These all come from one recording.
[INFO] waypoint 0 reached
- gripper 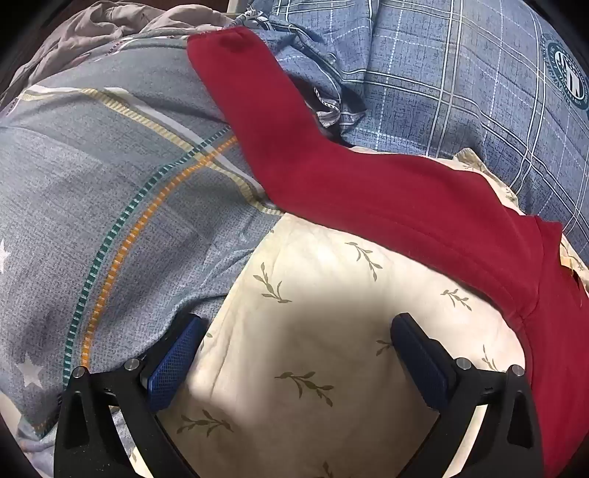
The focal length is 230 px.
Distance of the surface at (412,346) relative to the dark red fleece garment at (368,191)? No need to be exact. distance from the dark red fleece garment at (368,191) to the surface at (412,346) is roughly 11 cm
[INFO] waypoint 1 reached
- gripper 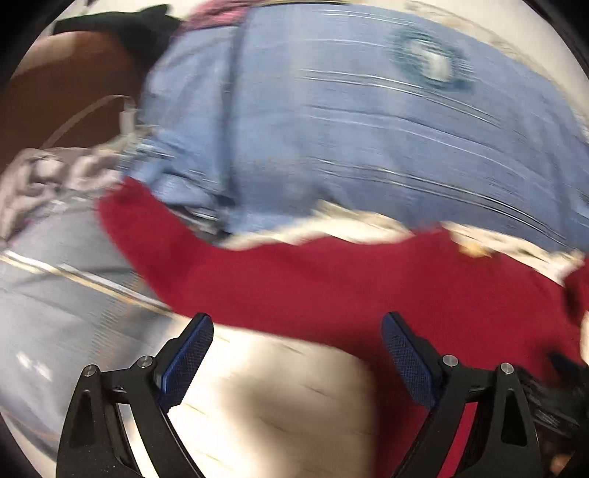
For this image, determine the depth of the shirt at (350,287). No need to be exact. From the viewpoint of this photo, the shirt at (350,287) is 21 cm away.
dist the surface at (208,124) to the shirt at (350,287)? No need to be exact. The surface at (208,124) and the shirt at (350,287) sit about 31 cm from each other.
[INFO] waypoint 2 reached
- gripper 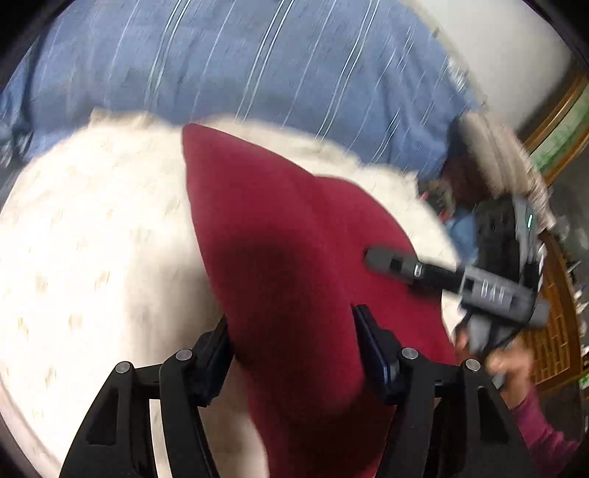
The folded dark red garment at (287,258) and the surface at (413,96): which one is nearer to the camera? Between the folded dark red garment at (287,258) and the surface at (413,96), the lens is nearest to the folded dark red garment at (287,258).
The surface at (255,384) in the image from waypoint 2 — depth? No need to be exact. Relative to the camera, the surface at (255,384) in the image from waypoint 2 sits at a depth of 8 cm.
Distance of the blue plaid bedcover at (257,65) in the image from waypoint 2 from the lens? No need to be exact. Seen from the camera, the blue plaid bedcover at (257,65) in the image from waypoint 2 lies at a depth of 25 cm.
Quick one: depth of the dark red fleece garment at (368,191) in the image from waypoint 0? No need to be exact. From the look of it, the dark red fleece garment at (368,191) in the image from waypoint 0 is 15 cm from the camera.
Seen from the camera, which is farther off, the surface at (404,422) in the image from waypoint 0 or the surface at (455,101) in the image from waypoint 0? Measured from the camera, the farther of the surface at (404,422) in the image from waypoint 0 and the surface at (455,101) in the image from waypoint 0 is the surface at (455,101) in the image from waypoint 0.
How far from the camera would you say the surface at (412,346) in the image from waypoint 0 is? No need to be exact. Seen from the camera, the surface at (412,346) in the image from waypoint 0 lies at a depth of 8 cm.
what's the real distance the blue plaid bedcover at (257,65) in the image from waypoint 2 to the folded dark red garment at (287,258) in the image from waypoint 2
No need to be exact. The distance separating the blue plaid bedcover at (257,65) in the image from waypoint 2 and the folded dark red garment at (287,258) in the image from waypoint 2 is roughly 32 cm.
